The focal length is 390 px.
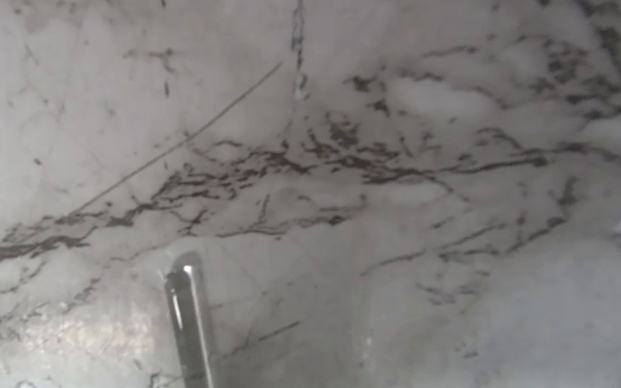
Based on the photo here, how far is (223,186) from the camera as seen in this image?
8.3cm

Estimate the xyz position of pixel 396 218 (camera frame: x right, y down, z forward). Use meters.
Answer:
(0.017, 0.005, 0.090)

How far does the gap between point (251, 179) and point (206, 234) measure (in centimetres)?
1.5

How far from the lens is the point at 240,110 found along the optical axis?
0.08 meters

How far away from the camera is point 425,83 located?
8.4cm

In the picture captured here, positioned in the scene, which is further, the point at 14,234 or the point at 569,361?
the point at 569,361

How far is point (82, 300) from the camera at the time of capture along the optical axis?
84 mm

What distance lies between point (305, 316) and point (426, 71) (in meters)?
0.06

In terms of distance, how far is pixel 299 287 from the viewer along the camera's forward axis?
9.1cm

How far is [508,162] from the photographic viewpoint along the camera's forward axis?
0.09 meters

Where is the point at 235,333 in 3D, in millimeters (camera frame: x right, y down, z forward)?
(-19, 32, 91)

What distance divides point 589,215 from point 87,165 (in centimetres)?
10.6

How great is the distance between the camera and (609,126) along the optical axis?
0.299 ft

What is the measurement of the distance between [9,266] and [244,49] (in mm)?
73

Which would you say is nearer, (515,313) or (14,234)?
(14,234)

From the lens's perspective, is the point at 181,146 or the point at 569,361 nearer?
the point at 181,146

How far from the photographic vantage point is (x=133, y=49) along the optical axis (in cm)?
7.5
